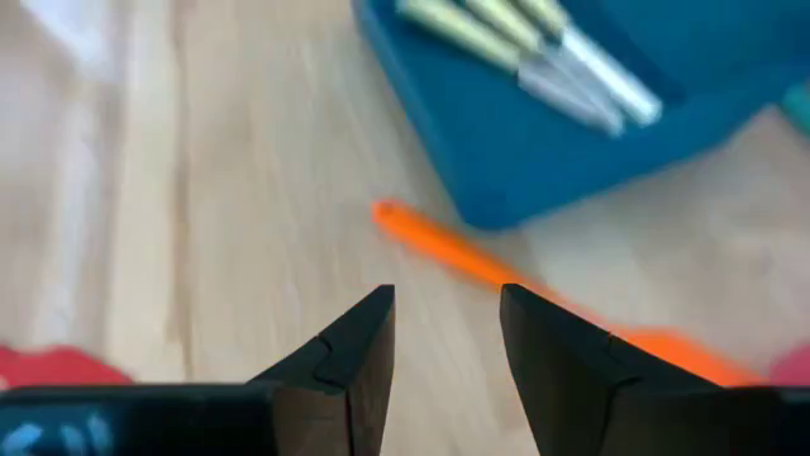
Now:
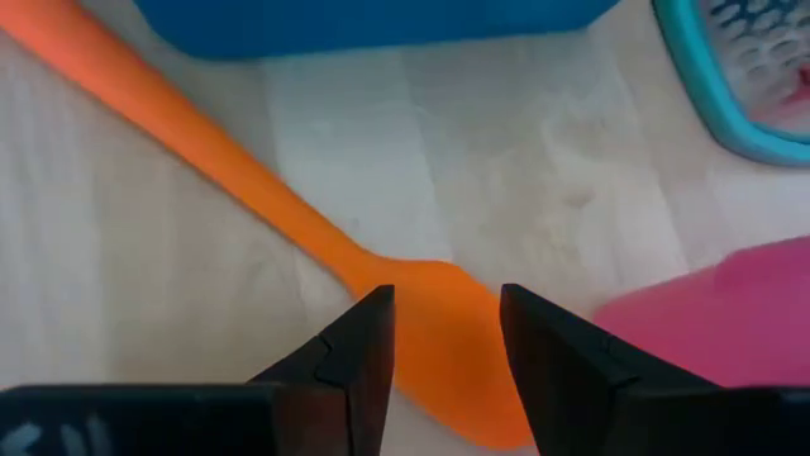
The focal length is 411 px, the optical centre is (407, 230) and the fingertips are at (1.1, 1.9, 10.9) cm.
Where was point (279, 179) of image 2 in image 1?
[545, 285]
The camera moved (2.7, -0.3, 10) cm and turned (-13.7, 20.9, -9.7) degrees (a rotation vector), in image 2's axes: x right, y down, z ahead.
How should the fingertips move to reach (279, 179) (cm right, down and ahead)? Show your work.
In image 1: (545, 285)
Lens distortion: small
Without the rotation = (545, 285) rotated by (13.7, -20.9, 9.7) degrees = (388, 194)
Disparity in x = 388 − 279 = 109 px
Pixels from centre = 388 − 407 = -19 px
Depth = (focal length × move right − pixels from centre × move ahead) / disparity = (411 × 2.7 − (-19) × 10) / 109 = (1109.7 − (-190)) / 109 = 1299.7 / 109 = 11.9 cm
Right of the camera = (x − centre x) × depth / focal length = (279 − 407) × 11.9 / 411 = -3.7 cm
Down from the camera = (y − centre y) × depth / focal length = (179 − 230) × 11.9 / 411 = -1.5 cm
From the fingertips = (right, down, depth) − fingertips = (-3.7, -1.5, 11.9) − (1.1, 1.9, 10.9) = (-4.8, -3.4, 1.0) cm
Would closing now pinch that exact spot? no
